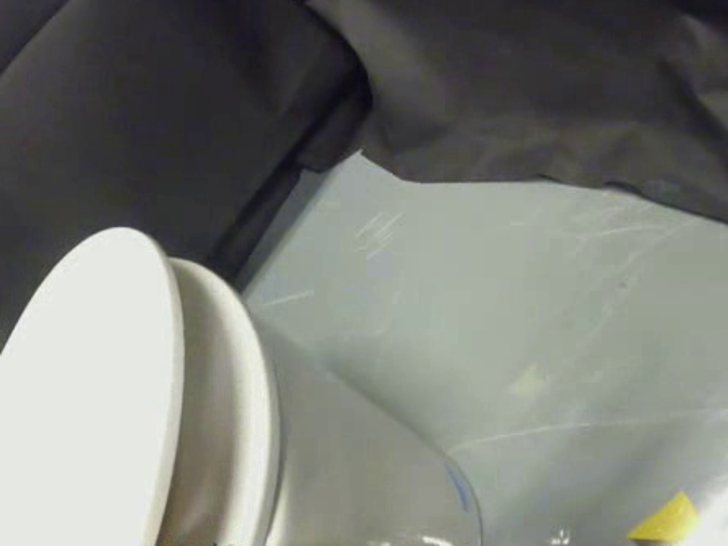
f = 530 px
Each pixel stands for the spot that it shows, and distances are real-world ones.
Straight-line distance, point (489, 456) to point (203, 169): 712mm.
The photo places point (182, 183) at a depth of 887mm.
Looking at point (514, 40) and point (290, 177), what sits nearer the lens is point (514, 40).
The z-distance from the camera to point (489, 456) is 630mm.
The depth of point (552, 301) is 722mm.
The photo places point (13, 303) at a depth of 754mm.
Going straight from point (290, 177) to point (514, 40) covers 605mm.
